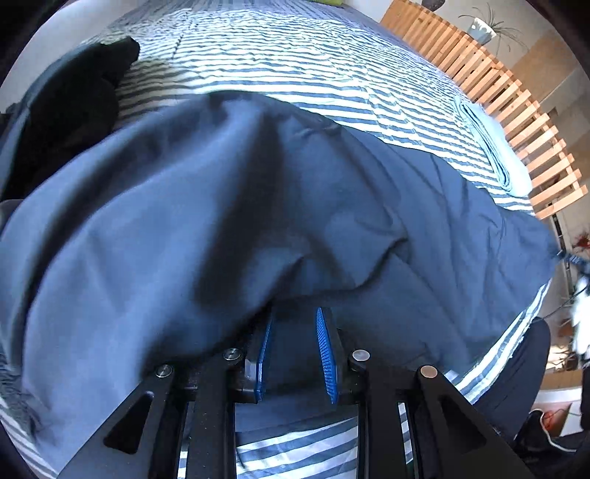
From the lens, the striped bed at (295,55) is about 32.4 cm away.
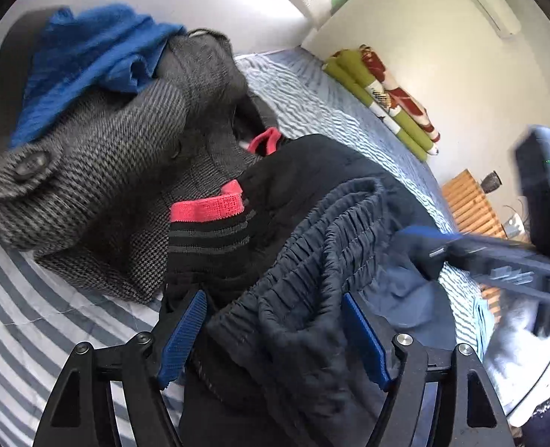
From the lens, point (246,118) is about 29.4 cm away.
